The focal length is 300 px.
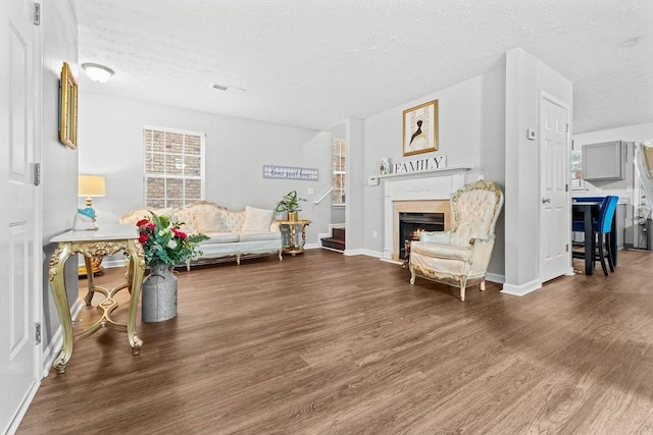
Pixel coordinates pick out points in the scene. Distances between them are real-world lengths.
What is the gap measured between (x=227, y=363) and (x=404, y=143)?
404 centimetres

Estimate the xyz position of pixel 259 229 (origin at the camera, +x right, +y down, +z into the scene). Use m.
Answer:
(-1.14, 0.21, 5.19)

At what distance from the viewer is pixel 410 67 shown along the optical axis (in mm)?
3523

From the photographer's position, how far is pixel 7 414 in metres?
1.13

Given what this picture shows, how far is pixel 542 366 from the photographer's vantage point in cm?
165

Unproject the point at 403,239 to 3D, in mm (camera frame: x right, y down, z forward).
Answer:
(1205, 351, 4738)

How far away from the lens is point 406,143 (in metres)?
4.69

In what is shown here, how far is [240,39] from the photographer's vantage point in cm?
292

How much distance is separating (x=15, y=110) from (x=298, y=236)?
15.6 feet

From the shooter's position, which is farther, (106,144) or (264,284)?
(106,144)

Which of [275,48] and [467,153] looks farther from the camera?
[467,153]

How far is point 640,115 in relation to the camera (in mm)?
5203

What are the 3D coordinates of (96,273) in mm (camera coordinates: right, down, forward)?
(-2948, 719, 3881)

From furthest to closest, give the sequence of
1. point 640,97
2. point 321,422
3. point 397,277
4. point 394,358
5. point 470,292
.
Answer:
point 640,97 → point 397,277 → point 470,292 → point 394,358 → point 321,422

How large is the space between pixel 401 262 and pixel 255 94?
3.29 metres

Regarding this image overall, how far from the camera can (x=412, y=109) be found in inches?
181

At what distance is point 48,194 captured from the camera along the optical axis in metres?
1.80

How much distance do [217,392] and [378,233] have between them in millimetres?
4133

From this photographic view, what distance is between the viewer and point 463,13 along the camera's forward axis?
252 centimetres

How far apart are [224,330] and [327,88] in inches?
132

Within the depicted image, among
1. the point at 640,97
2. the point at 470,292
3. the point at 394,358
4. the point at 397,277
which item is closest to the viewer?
the point at 394,358

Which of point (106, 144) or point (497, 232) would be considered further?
point (106, 144)

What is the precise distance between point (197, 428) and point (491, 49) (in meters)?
3.84
